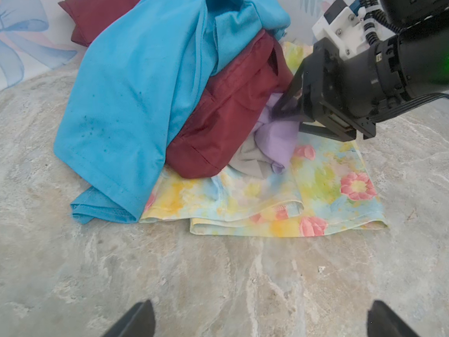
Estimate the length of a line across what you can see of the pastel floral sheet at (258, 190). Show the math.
Physical span ≈ 28.0 cm
Edge pixels: (146, 204), (368, 177)
Span in pixels = √((368 - 146)² + (204 - 177)²) = 224 px
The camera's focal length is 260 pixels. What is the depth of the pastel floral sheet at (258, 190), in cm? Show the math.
Distance from the camera = focal length · physical span / span in pixels = 260 · 28.0 / 224 = 32.5 cm
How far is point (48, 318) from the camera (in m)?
0.240
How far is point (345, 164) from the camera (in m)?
0.369
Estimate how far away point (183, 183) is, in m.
0.316
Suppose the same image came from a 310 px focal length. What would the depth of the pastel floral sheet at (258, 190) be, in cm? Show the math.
Distance from the camera = focal length · physical span / span in pixels = 310 · 28.0 / 224 = 38.8 cm
